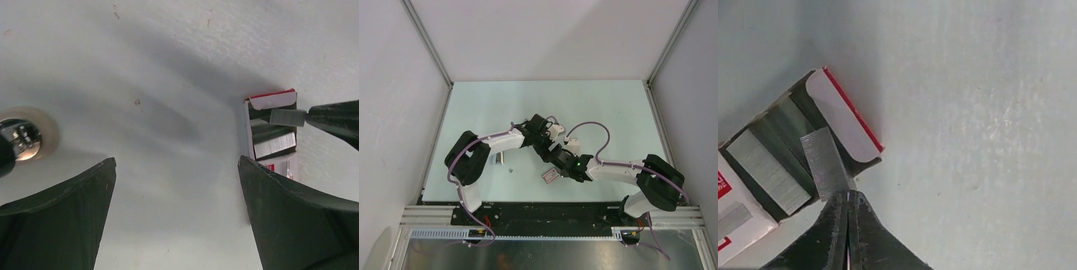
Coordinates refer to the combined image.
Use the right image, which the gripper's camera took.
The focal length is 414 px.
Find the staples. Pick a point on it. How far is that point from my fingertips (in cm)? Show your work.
Where the fingertips would meet: at (848, 201), depth ≈ 14.9 cm
Staples: at (824, 160), depth ≈ 15.7 cm
Forward = object depth − fingertip depth = 15.7 − 14.9 = 0.8 cm
Right of the fingertips ≈ -1.0 cm
Down from the fingertips ≈ -1.5 cm
Total distance = √(forward² + right² + down²) = √(0.8² + (-1.0)² + (-1.5)²) = 2.0 cm
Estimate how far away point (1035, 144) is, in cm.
15.7
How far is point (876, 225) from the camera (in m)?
0.109
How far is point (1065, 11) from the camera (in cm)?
14.4
